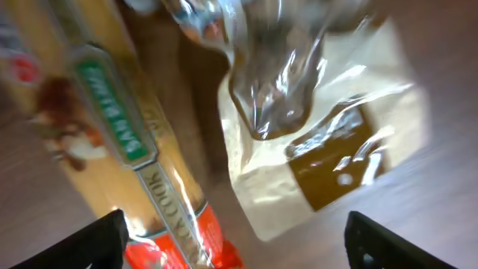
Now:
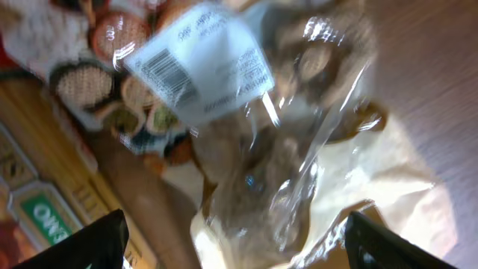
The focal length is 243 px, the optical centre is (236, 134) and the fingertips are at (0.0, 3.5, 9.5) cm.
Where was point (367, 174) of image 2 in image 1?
[362, 67]
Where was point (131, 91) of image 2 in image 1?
out of view
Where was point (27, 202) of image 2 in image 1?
[80, 64]
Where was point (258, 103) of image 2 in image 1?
out of view
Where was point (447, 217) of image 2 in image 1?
[421, 117]
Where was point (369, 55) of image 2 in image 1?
out of view
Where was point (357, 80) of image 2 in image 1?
out of view
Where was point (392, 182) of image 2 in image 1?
[381, 77]
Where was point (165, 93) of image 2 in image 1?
out of view
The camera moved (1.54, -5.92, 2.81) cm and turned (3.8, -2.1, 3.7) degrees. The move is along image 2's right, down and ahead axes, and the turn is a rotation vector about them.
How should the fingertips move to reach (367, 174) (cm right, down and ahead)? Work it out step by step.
Match in image 1: (362, 67)
Lens distortion: small
Corrected for the turn = (362, 67) rotated by (-3.8, 2.1, -3.7) degrees = (367, 75)
Parallax in y = 75 - 174 = -99 px
Pixels from centre = 75 - 134 = -59 px
Depth = (focal length * move down - pixels from centre * move ahead) / parallax = (243 * (-5.92) - (-59) * 2.81) / (-99) = (-1438.56 - (-165.79)) / (-99) = -1272.77 / (-99) = 12.9 cm
Right of the camera = (x - centre x) * depth / focal length = (367 - 236) * 12.9 / 243 = 7.0 cm
Down from the camera = (y - centre y) * depth / focal length = (174 - 134) * 12.9 / 243 = 2.1 cm
Offset = (right, down, depth) - fingertips = (7.0, 2.1, 12.9) - (0.0, 3.5, 9.5) = (7.0, -1.4, 3.4) cm
Between the fingers? no
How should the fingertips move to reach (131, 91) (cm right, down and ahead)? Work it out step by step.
Match in image 1: out of view, so can't triangulate
Estimated depth ≈ 10.1 cm
Right of the camera = (x - centre x) * depth / focal length = (131 - 236) * 10.1 / 243 = -4.4 cm
Down from the camera = (y - centre y) * depth / focal length = (91 - 134) * 10.1 / 243 = -1.8 cm
Offset = (right, down, depth) - fingertips = (-4.4, -1.8, 10.1) - (0.0, 3.5, 9.5) = (-4.4, -5.3, 0.6) cm
Between the fingers? no
